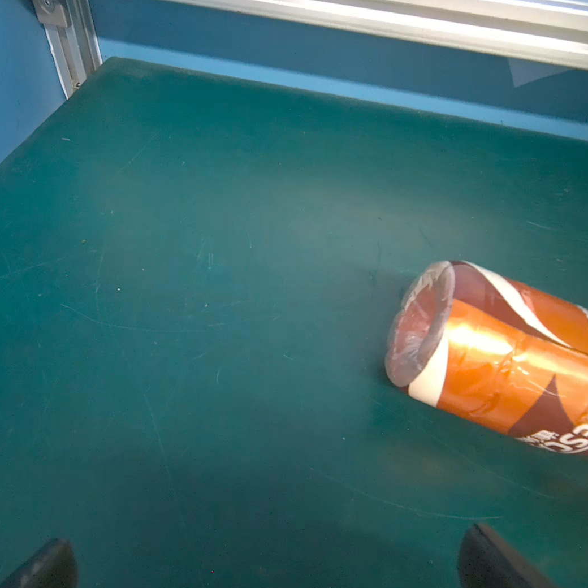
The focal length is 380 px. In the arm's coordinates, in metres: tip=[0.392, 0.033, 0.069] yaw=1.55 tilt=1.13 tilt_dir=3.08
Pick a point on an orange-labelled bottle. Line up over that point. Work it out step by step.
Orange-labelled bottle: pixel (504, 355)
Where the gripper would land: (243, 581)
Gap right in the image ~ 0.093 m
Gap up in the image ~ 0.060 m
Image right, in the arm's axes = (cos(yaw), sin(yaw)) = (cos(1.55), sin(1.55)) = (0.021, 1.000)
Image up, in the arm's axes = (-sin(yaw), cos(yaw)) = (-1.000, 0.021)
Move = gap right * image right + gap up * image up = 0.093 * (0.021, 1.000) + 0.060 * (-1.000, 0.021) = (-0.058, 0.094) m
Target = tip + move = (0.392, 0.033) + (-0.058, 0.094) = (0.334, 0.127) m
Length of the move = sqrt((-0.058)**2 + 0.094**2) = 0.110 m
Lined up already (within 0.02 m)? 0.110 >= 0.02, so no
